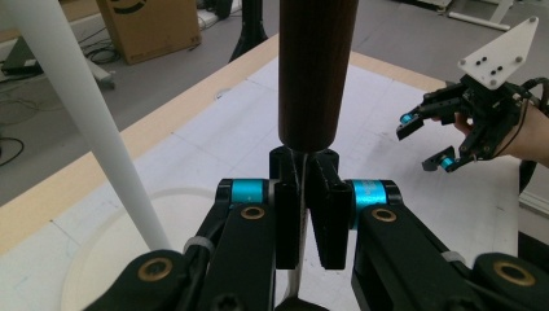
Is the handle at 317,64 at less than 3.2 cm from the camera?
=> no
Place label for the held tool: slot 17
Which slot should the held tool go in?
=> The held tool should go in slot 17.
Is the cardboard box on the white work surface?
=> No, the cardboard box is on the floor.
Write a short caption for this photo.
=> A black robotic gripper holds a tool with a dark brown handle over a white work surface.
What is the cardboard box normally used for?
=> Storing or shipping things
